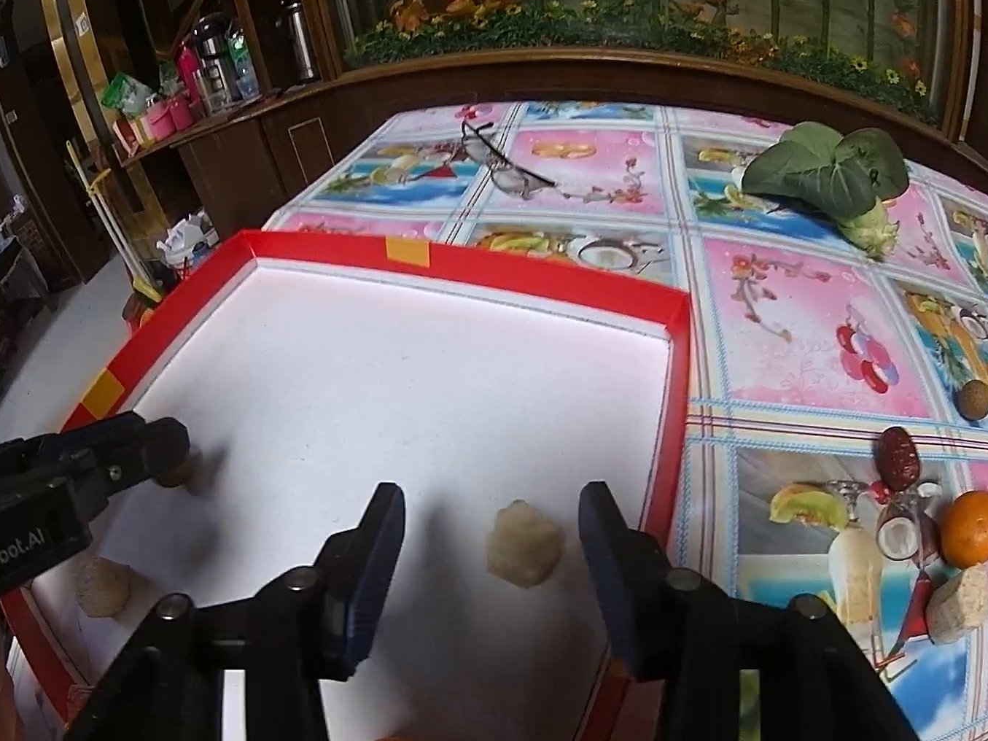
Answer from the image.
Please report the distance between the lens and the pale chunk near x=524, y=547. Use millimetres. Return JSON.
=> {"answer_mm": 118}
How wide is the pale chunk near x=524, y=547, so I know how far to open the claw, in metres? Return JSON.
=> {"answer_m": 0.021}
